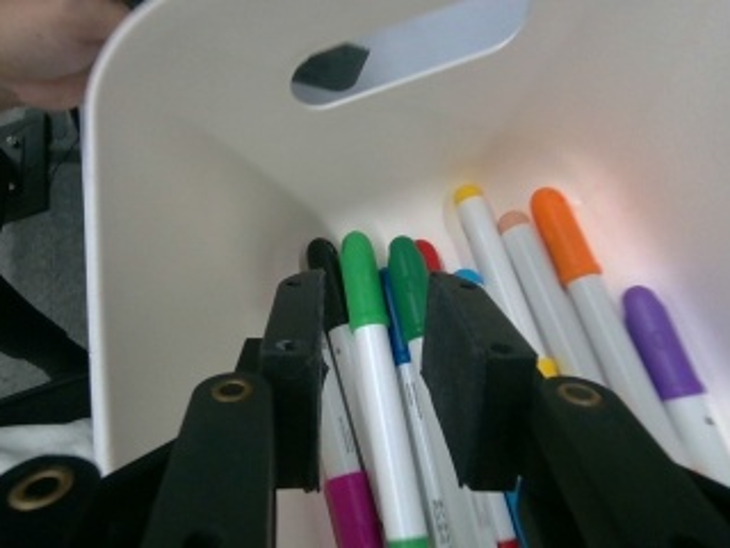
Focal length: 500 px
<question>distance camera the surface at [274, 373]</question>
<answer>about 7.4 centimeters</answer>
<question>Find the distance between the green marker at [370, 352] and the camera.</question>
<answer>about 20.5 centimeters</answer>
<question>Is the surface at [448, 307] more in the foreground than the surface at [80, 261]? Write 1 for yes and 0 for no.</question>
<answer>1</answer>
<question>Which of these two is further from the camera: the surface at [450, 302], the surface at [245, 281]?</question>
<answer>the surface at [245, 281]</answer>
